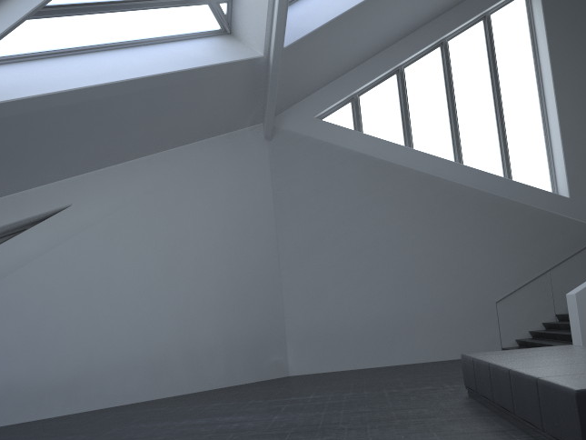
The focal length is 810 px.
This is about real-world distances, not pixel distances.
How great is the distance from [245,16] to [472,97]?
23.3 feet

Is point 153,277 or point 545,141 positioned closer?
point 153,277

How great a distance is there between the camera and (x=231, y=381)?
16.9 metres

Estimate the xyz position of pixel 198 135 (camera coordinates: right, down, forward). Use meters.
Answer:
(-2.03, -1.83, 17.24)

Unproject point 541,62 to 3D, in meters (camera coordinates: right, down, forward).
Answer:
(6.53, -4.16, 21.58)

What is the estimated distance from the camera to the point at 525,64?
2167 centimetres

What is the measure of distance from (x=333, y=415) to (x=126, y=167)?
753 centimetres

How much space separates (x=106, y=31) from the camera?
1467 centimetres

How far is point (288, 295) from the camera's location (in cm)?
1887

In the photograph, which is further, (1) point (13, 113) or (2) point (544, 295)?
(2) point (544, 295)

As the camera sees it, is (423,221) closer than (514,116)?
Yes

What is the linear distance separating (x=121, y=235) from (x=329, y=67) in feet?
23.4

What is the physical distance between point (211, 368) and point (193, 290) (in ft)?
5.40

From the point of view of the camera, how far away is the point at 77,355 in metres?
13.8

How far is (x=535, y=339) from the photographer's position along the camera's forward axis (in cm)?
1892

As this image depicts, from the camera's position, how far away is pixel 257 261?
720 inches

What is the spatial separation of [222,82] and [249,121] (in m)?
2.08

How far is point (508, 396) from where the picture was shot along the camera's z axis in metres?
7.99

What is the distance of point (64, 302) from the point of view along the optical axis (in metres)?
13.7

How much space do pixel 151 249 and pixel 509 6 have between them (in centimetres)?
1228

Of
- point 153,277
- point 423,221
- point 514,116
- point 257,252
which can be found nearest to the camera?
point 153,277

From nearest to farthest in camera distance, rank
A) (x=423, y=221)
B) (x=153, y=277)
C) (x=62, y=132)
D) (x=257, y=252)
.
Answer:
1. (x=62, y=132)
2. (x=153, y=277)
3. (x=257, y=252)
4. (x=423, y=221)

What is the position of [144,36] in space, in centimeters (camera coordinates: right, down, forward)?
(-290, -358, 1563)
